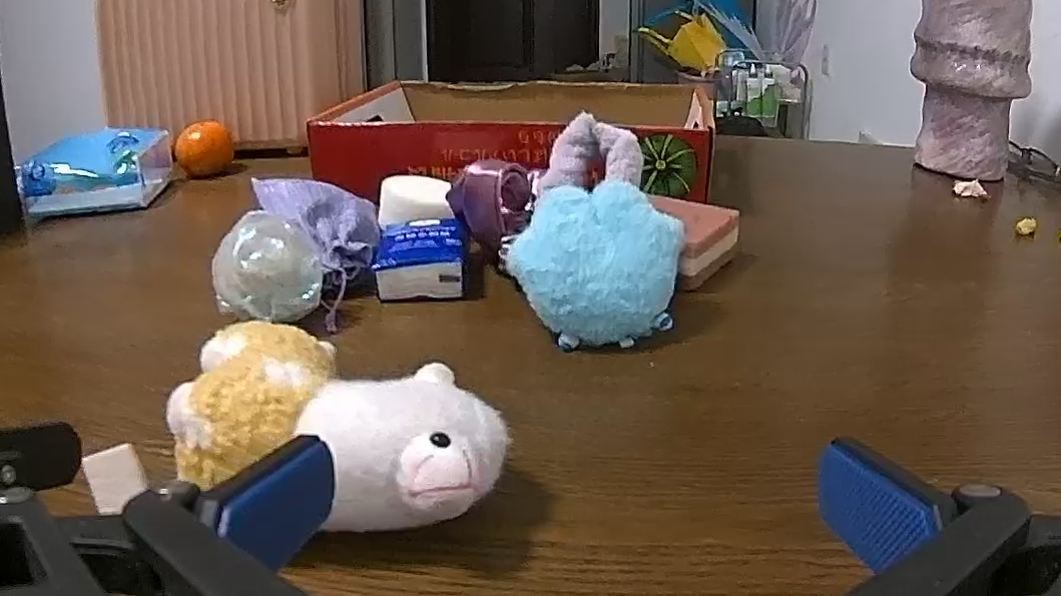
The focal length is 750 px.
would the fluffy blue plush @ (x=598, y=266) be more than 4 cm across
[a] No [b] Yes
[b]
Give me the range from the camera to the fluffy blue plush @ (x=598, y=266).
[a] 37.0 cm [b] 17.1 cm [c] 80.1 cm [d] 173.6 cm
[a]
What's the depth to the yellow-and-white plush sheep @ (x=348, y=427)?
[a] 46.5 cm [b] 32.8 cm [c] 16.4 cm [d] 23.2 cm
[d]
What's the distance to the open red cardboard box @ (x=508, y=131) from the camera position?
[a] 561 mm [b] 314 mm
[a]
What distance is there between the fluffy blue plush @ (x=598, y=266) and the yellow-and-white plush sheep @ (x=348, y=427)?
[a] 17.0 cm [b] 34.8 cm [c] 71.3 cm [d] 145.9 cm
[a]
